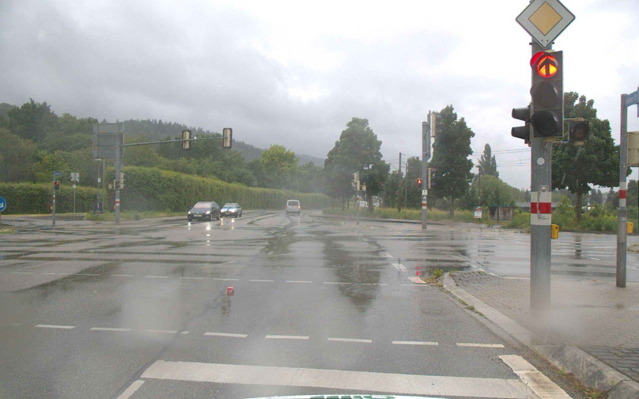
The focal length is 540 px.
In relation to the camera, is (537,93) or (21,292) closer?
(537,93)

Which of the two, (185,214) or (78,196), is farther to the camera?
(78,196)

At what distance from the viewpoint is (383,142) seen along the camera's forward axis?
5443 centimetres

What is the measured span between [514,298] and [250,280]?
466 cm

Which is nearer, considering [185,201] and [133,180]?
[133,180]

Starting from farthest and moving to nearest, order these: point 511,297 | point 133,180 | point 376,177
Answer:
point 376,177
point 133,180
point 511,297

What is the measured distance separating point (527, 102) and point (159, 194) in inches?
1822

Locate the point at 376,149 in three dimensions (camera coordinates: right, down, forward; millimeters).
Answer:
(5166, -4487, 53425)

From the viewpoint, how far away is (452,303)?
26.3 ft

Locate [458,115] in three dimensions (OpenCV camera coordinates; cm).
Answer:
(1127, -650, 4541)

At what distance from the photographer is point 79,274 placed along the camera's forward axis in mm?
10770

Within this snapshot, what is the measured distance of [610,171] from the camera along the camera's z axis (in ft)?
124

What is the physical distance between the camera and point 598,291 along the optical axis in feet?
30.5

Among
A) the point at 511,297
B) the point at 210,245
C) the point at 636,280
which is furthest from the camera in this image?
the point at 210,245

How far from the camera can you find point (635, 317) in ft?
23.2

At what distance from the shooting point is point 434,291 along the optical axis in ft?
29.5

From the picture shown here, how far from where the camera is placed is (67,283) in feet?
31.7

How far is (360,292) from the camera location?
8931 mm

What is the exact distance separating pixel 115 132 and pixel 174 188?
14.7m

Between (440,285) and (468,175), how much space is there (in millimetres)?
38360

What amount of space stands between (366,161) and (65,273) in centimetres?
4339

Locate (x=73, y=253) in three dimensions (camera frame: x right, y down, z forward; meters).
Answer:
(-6.83, 1.48, 14.63)

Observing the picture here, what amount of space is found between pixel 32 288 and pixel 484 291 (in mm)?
7568
